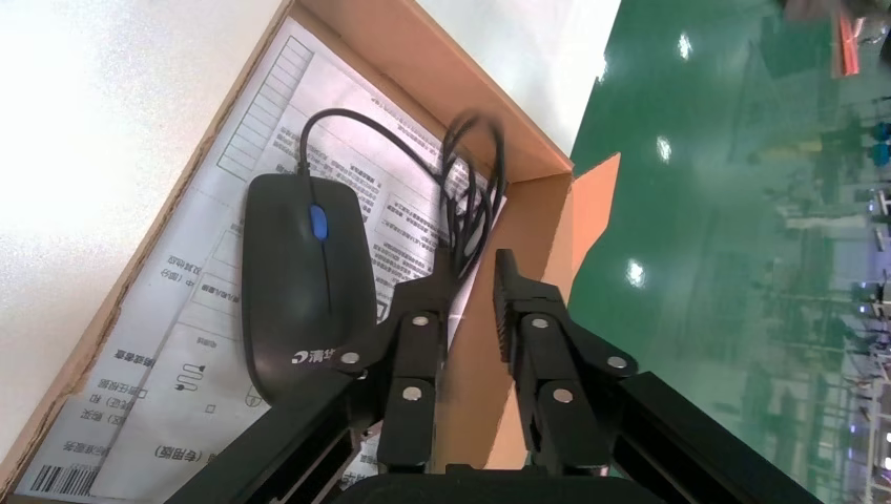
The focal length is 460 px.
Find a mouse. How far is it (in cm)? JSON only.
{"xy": [307, 277], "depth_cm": 20.1}
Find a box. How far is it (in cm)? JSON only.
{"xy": [381, 34], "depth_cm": 21.6}
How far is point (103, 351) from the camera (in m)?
0.173
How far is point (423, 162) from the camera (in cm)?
25.7
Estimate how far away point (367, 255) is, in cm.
22.5
